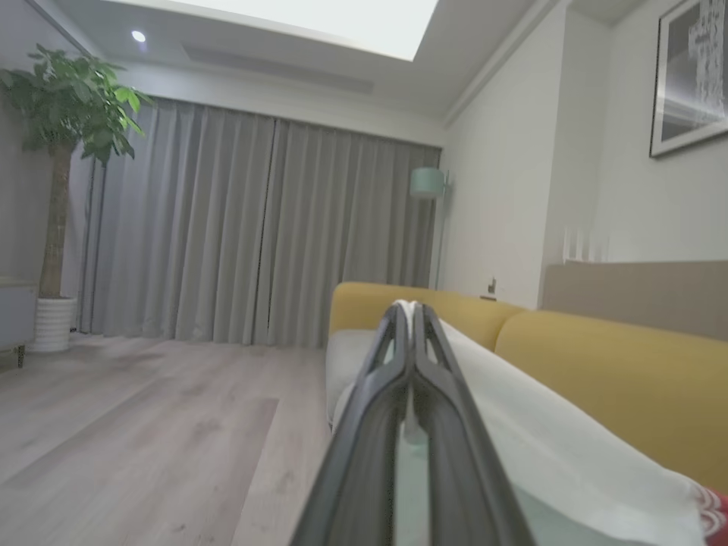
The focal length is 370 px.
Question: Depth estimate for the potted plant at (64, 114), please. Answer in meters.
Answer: Estimated at 2.47 meters.

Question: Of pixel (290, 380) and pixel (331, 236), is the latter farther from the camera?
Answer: Yes.

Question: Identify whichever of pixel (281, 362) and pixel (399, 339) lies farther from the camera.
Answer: My answer is pixel (281, 362).

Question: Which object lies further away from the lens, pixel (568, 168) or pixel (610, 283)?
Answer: pixel (568, 168)

